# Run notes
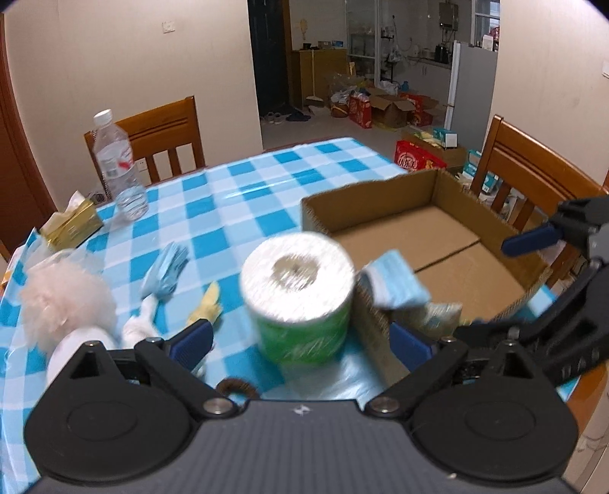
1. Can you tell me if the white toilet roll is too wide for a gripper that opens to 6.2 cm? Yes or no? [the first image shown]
Yes.
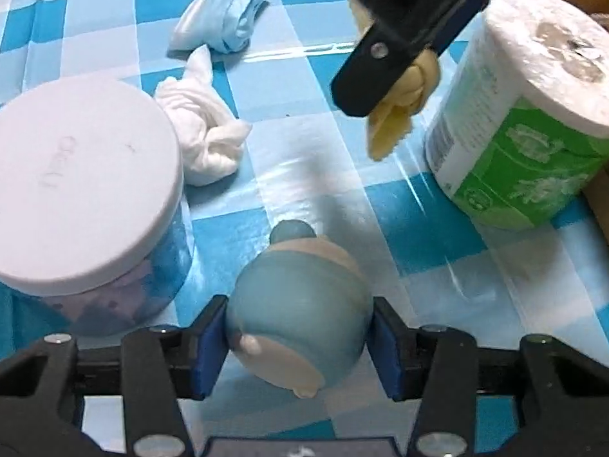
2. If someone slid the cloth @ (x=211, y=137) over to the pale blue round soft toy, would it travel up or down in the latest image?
Down.
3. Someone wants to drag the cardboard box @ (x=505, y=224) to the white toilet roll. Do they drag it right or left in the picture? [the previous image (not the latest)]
Left.
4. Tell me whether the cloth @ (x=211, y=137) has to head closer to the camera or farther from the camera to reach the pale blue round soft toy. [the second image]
Closer.
